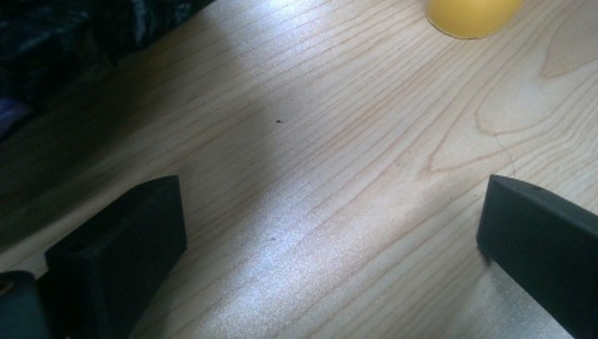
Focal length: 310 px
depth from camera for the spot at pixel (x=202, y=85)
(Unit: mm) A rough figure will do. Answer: 128 mm
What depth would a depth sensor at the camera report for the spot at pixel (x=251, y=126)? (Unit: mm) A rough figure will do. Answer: 119 mm
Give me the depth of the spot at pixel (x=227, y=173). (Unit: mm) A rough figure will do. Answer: 111 mm
